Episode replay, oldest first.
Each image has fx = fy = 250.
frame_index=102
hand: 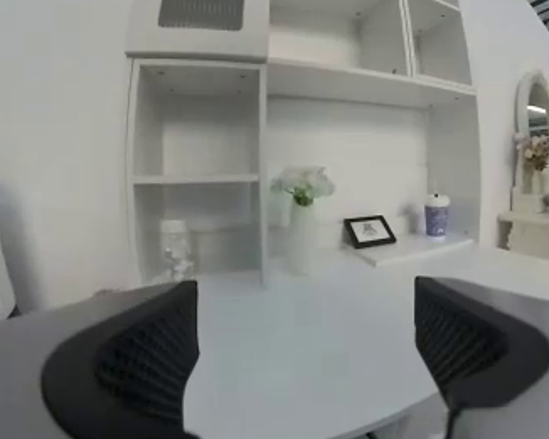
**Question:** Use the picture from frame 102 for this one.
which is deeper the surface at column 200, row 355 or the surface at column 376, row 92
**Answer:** The surface at column 376, row 92

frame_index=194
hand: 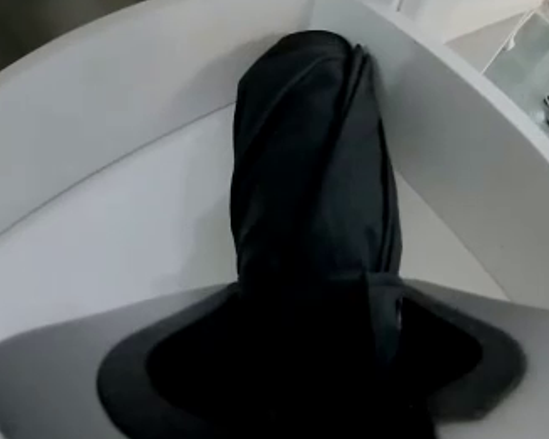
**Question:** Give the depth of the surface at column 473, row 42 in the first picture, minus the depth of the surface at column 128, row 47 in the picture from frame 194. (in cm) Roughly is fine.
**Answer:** 75 cm

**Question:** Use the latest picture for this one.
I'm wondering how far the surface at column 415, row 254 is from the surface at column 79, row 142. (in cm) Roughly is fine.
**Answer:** 18 cm

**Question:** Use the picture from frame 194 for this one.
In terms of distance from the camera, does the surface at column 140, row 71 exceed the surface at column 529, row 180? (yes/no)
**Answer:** Yes

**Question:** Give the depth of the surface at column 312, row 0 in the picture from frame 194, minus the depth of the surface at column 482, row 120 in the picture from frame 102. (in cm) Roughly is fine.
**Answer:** -51 cm

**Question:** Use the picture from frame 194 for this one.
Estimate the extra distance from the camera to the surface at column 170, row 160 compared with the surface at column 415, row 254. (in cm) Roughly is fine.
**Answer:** 3 cm

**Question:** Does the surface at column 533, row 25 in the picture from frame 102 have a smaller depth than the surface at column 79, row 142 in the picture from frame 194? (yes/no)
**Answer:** No

